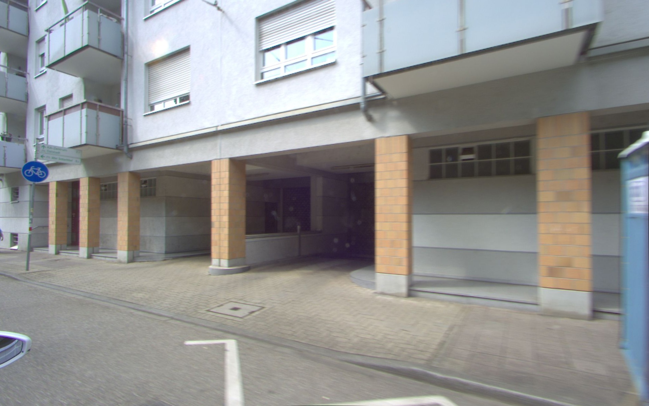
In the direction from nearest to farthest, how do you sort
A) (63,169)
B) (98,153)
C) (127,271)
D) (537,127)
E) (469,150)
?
1. (537,127)
2. (469,150)
3. (127,271)
4. (98,153)
5. (63,169)

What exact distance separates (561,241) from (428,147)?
122 inches

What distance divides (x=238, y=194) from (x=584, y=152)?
7.02 metres

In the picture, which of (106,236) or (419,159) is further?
(106,236)

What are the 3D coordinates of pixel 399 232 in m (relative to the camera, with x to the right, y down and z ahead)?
(1.35, 0.41, 5.97)

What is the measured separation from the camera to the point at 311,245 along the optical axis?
37.6 feet

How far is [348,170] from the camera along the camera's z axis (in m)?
12.0

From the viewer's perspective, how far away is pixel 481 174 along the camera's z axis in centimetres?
657

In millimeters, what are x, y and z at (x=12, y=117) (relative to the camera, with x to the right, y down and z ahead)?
(-15298, -4307, 16253)

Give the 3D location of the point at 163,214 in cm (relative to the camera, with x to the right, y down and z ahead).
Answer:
(-572, 18, 1176)

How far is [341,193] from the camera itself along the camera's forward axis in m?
13.4

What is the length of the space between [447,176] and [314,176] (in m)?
6.15

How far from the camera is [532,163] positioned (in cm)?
609

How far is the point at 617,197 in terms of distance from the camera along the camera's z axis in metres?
5.46

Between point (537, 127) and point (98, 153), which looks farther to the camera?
point (98, 153)

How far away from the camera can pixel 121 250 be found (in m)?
10.7

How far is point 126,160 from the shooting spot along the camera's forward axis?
10683 millimetres

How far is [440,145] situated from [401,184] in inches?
64.4

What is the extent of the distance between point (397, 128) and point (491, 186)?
7.10 ft

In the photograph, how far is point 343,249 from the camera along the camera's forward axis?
1347 cm

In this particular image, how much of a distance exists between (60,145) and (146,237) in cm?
392

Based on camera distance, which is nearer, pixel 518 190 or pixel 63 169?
pixel 518 190

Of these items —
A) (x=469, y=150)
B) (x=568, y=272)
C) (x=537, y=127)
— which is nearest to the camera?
(x=568, y=272)
